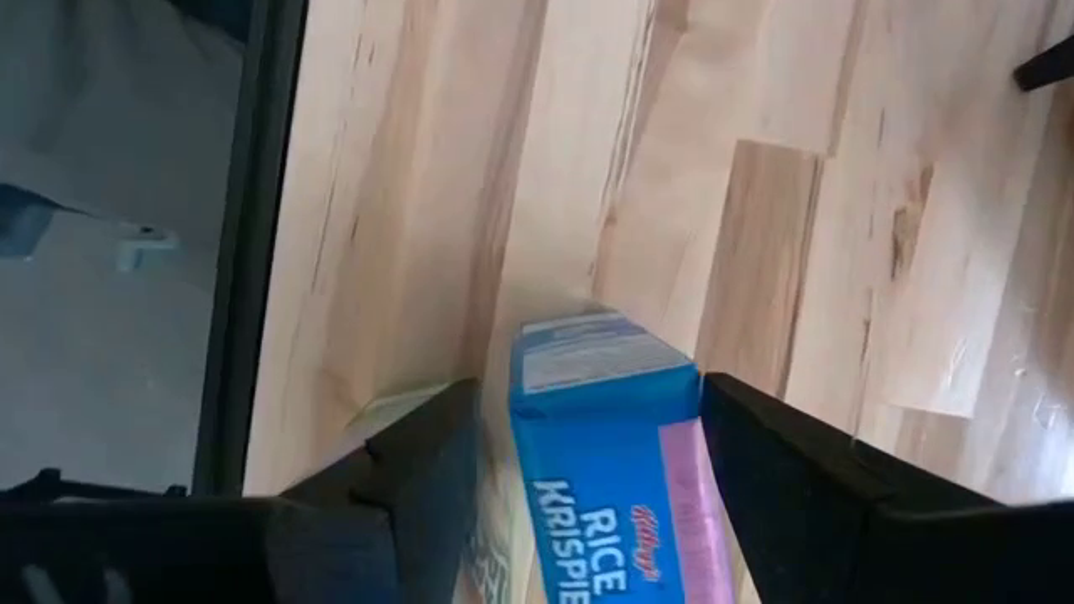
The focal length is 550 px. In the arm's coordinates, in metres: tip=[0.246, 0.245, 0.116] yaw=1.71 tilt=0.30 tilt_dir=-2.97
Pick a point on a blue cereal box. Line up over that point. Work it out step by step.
Blue cereal box: pixel (601, 440)
Spot straight below the gripper: (601, 394)
Offset right in the picture ≈ 0.000 m
Offset up in the picture ≈ -0.008 m
Picture right, in the arm's axes = (cos(yaw), sin(yaw)) = (cos(1.71), sin(1.71)) = (-0.139, 0.990)
Picture up, in the arm's axes = (-sin(yaw), cos(yaw)) = (-0.990, -0.139)
Move = offset right × picture right + offset up × picture up = 0.000 × (-0.139, 0.990) + (-0.008) × (-0.990, -0.139) = (0.008, 0.001) m
New position = tip + move = (0.246, 0.245) + (0.008, 0.001) = (0.254, 0.246) m
Distance to move = √(0.008² + 0.001²) = 0.008 m
Already lined up (within 0.02 m)? 0.008 < 0.02, so yes
